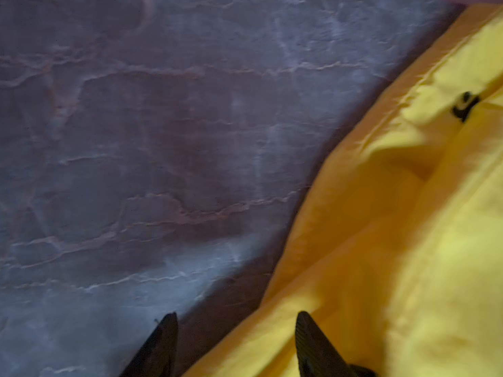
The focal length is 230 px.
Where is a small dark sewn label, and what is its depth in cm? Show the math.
Location: (462, 108)
Edges: (456, 117), (472, 95)
Size in pixels = √((472 − 456)² + (117 − 95)²) = 27 px
True size ≈ 1.7 cm
Depth = focal length × true size ÷ size in pixels = 230 × 1.7 ÷ 27 = 14.5 cm
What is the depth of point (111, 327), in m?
0.116
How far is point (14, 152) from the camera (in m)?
0.106
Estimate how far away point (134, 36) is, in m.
0.116
